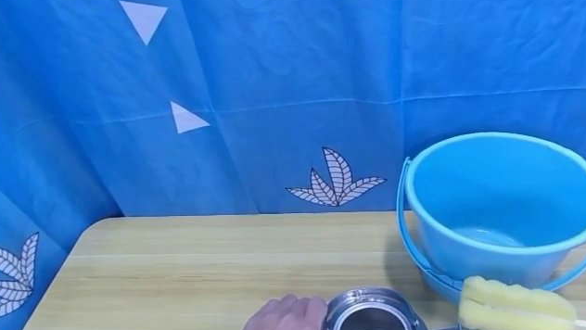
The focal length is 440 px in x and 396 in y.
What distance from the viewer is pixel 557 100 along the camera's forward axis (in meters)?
0.53

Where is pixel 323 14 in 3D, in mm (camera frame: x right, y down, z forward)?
(34, -180, 498)

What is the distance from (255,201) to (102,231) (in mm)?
271

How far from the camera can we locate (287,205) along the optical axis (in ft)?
2.34

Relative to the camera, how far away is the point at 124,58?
1.831 ft

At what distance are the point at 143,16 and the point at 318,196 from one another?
0.35 m

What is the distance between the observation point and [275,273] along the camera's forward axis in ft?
2.06

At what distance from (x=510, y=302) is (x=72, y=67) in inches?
22.54

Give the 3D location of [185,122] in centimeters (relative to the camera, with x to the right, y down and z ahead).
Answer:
(-14.4, -6.2, 61.5)

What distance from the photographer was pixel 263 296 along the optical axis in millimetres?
597

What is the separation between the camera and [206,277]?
640 millimetres

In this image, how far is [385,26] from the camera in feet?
1.62

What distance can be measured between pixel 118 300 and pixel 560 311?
556mm

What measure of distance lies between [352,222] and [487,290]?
0.32 m

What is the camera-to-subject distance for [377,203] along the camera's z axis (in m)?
0.69

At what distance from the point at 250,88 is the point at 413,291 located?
1.202 feet

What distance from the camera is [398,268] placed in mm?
596

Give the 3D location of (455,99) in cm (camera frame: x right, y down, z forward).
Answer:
(20.5, -9.0, 55.0)
